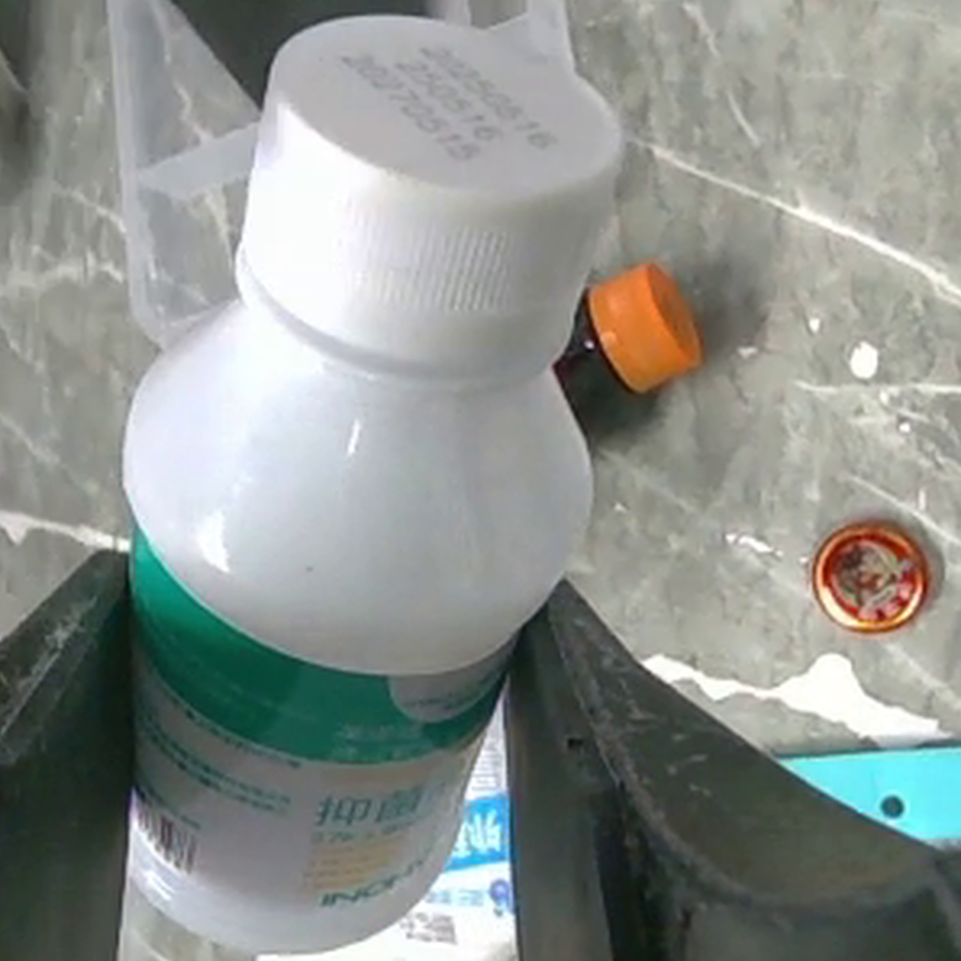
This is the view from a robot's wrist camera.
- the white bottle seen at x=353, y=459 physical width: 4 cm
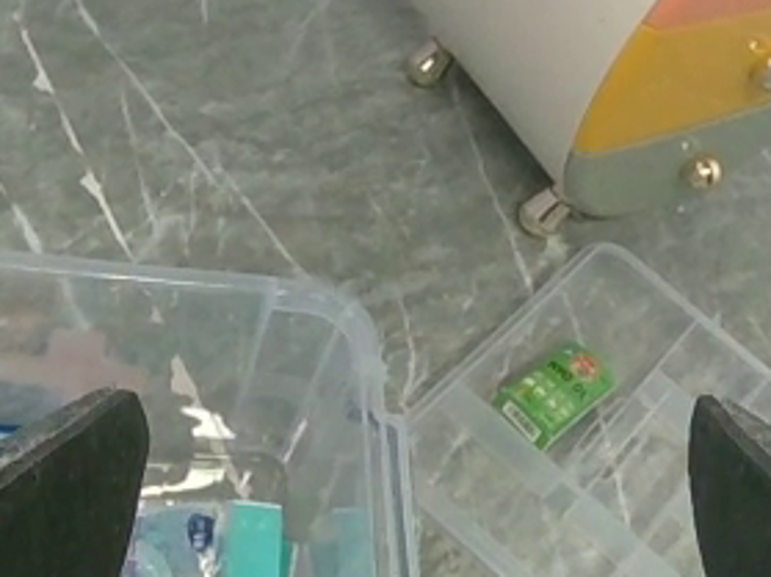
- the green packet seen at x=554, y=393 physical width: 3 cm
